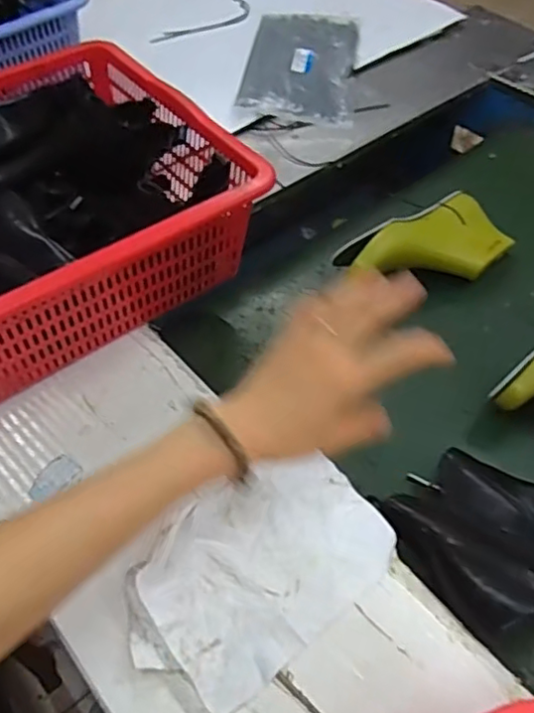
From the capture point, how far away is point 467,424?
2.113 ft

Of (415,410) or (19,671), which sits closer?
(415,410)

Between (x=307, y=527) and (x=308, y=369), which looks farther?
(x=307, y=527)

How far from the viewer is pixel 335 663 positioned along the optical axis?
1.519 ft

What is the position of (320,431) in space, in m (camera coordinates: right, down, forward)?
(0.037, 0.052, 0.430)

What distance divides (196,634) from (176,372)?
0.851ft

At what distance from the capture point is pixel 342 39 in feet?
3.495

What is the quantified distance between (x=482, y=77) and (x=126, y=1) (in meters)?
0.667

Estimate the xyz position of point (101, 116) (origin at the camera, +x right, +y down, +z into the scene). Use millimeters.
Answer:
(-178, -257, 665)

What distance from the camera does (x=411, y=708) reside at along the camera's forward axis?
442 millimetres

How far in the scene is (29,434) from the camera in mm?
611

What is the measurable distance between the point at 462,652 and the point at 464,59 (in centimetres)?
99.0

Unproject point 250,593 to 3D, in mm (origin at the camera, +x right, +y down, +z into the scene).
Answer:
(-13, 187, 484)

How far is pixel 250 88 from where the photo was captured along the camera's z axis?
978 millimetres

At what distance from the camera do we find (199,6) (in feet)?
3.829

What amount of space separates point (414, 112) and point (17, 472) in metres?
0.797

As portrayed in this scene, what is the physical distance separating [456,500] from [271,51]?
83.0cm

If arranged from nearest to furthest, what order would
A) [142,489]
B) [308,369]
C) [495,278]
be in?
[142,489], [308,369], [495,278]

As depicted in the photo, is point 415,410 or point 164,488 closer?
point 164,488

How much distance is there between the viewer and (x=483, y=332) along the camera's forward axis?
2.332 feet

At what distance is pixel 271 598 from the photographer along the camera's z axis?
484 millimetres

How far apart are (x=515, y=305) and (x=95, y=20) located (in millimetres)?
874

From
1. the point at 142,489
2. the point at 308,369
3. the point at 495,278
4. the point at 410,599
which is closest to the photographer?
the point at 142,489
